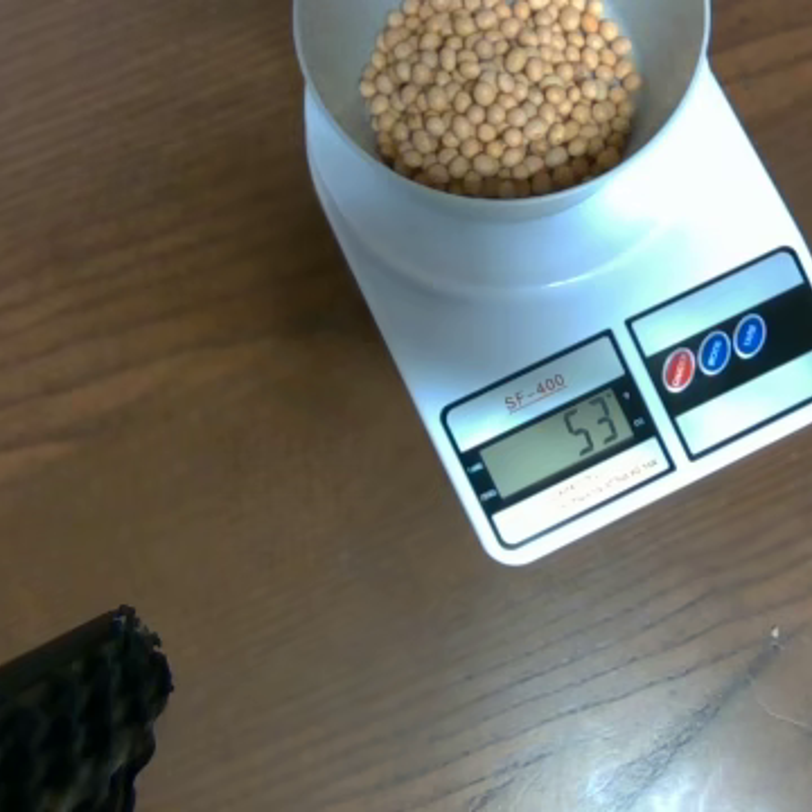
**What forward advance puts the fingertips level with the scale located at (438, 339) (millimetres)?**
171mm

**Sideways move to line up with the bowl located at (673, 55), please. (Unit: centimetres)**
right 5.0cm

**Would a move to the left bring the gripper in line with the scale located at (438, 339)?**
yes

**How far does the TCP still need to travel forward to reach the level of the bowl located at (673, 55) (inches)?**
7.1in

